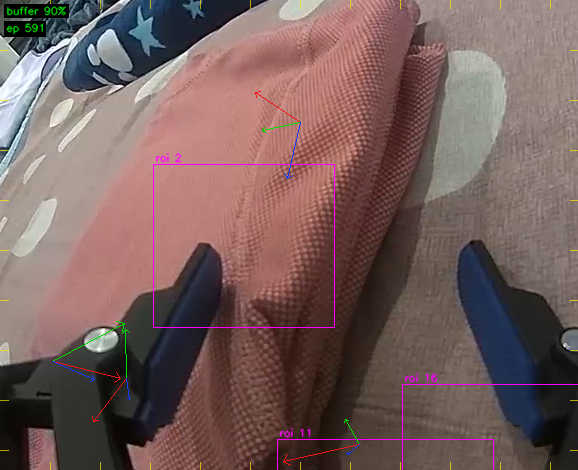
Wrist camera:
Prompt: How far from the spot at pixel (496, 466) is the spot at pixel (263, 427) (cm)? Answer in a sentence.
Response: It comes to 5.0 cm.

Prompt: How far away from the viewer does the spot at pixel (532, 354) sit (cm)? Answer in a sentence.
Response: That's 7.3 cm.

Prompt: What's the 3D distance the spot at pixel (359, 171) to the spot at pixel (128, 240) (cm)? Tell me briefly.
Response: Roughly 12.4 cm in a straight line.

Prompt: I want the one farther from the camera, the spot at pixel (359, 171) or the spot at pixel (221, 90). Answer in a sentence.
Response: It would be the spot at pixel (221, 90).

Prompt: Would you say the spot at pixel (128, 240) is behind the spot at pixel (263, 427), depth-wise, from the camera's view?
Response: Yes

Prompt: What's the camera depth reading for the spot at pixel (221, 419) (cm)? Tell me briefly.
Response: 10.2 cm or so.

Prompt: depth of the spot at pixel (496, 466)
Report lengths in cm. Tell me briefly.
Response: Around 8.0 cm.

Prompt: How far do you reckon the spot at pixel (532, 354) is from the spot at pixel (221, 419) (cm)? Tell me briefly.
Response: Around 6.9 cm.

